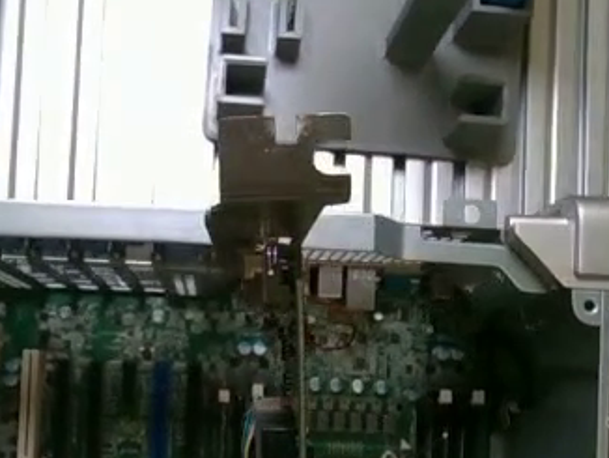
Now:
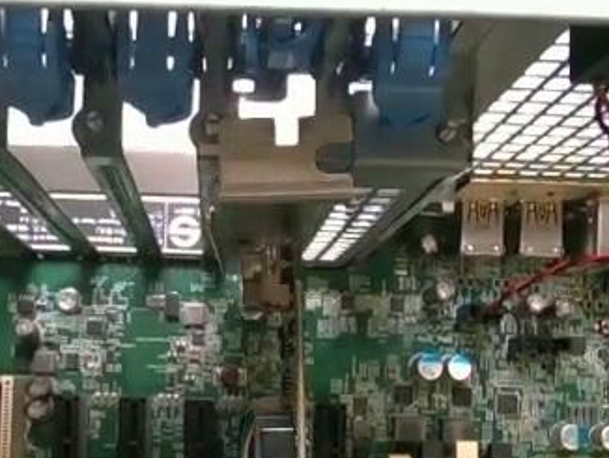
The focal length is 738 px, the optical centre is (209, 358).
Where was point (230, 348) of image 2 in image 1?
[147, 337]
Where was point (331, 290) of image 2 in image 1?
[199, 310]
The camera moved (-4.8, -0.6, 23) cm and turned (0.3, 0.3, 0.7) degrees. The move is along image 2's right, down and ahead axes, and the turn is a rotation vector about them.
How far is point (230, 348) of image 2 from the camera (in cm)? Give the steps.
Match in image 1: (147, 337)
Lens distortion: small
Corrected for the turn = (147, 337) rotated by (-0.3, -0.3, -0.7) degrees = (143, 342)
Disparity in x = 143 - 230 = -87 px
Pixels from centre = 143 - 209 = -66 px
Depth = (focal length × move right - pixels from centre × move ahead) / disparity = (738 × (-4.8) - (-66) × 23) / (-87) = (-3542.4 - (-1518)) / (-87) = -2024.4 / (-87) = 23.3 cm
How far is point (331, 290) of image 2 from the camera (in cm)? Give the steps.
Match in image 1: (199, 310)
Lens distortion: small
Corrected for the turn = (199, 310) rotated by (-0.3, -0.3, -0.7) degrees = (195, 314)
Disparity in x = 195 - 331 = -136 px
Pixels from centre = 195 - 209 = -14 px
Depth = (focal length × move right - pixels from centre × move ahead) / disparity = (738 × (-4.8) - (-14) × 23) / (-136) = (-3542.4 - (-322)) / (-136) = -3220.4 / (-136) = 23.7 cm
